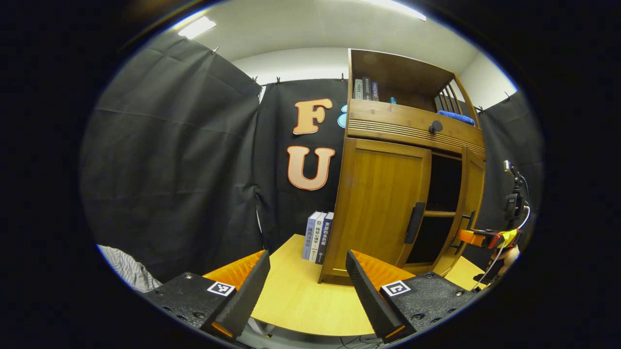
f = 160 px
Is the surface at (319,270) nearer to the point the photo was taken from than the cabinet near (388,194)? no
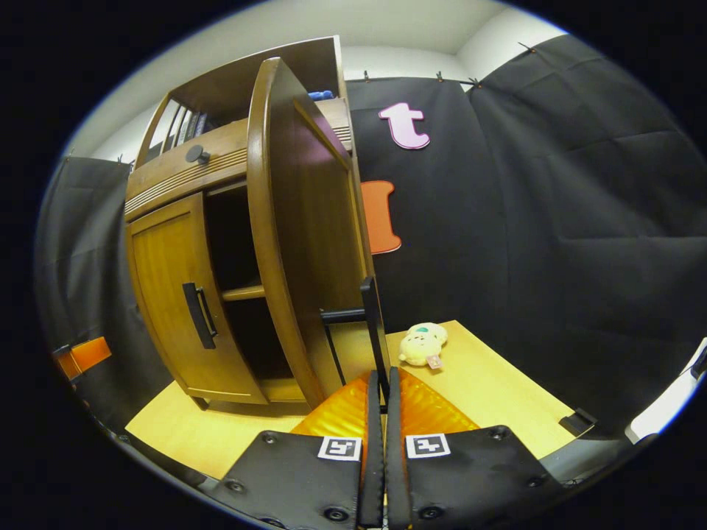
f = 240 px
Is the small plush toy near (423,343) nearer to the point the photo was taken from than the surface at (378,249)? yes
